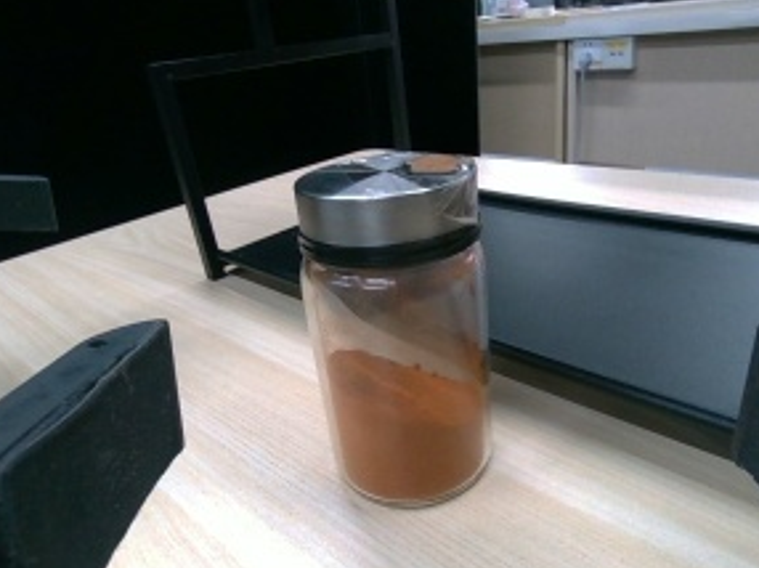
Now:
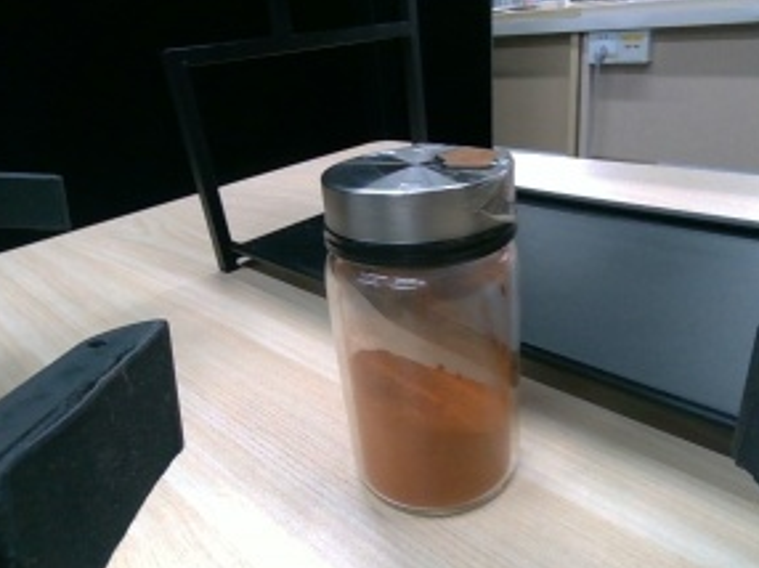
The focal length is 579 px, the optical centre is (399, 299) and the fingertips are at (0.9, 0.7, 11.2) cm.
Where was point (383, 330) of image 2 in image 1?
[358, 330]
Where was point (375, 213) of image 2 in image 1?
[344, 218]
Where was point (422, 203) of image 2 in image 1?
[387, 207]
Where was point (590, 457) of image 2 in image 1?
[560, 450]
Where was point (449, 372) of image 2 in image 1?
[425, 371]
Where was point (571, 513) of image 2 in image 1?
[541, 503]
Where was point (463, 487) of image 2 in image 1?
[437, 479]
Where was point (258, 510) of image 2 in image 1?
[242, 507]
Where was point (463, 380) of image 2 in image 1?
[436, 378]
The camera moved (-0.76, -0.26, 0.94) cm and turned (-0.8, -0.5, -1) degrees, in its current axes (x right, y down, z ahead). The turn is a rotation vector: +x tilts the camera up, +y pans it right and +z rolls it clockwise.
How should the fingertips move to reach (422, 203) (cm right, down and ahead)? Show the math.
Match in image 1: (387, 207)
Lens distortion: small
With the camera's turn undone = (387, 207) rotated by (0.8, 0.5, 1) degrees = (394, 199)
Parallax in x = 394 - 422 = -28 px
Pixels from centre = 394 - 399 = -5 px
Depth = (focal length * move right - pixels from centre * move ahead) / parallax = (579 * (-0.76) - (-5) * 0.94) / (-28) = (-440.04 - (-4.7)) / (-28) = -435.34 / (-28) = 15.5 cm
Right of the camera = (x - centre x) * depth / focal length = (422 - 399) * 15.5 / 579 = 0.6 cm
Down from the camera = (y - centre y) * depth / focal length = (203 - 299) * 15.5 / 579 = -2.6 cm
Offset = (right, down, depth) - fingertips = (0.6, -2.6, 15.5) - (0.9, 0.7, 11.2) = (-0.3, -3.3, 4.3) cm
Between the fingers? no
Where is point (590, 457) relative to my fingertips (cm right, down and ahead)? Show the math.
Match in image 1: (560, 450)
Lens distortion: small
With the camera's turn undone = (560, 450) rotated by (0.8, 0.5, 1) degrees = (562, 445)
Parallax in x = 562 - 590 = -28 px
Pixels from centre = 562 - 399 = 163 px
Depth = (focal length * move right - pixels from centre * move ahead) / parallax = (579 * (-0.76) - 163 * 0.94) / (-28) = (-440.04 - 153.22) / (-28) = -593.26 / (-28) = 21.2 cm
Right of the camera = (x - centre x) * depth / focal length = (590 - 399) * 21.2 / 579 = 7.0 cm
Down from the camera = (y - centre y) * depth / focal length = (457 - 299) * 21.2 / 579 = 5.8 cm
Offset = (right, down, depth) - fingertips = (7.0, 5.8, 21.2) - (0.9, 0.7, 11.2) = (6.1, 5.1, 10.0) cm
Between the fingers? no
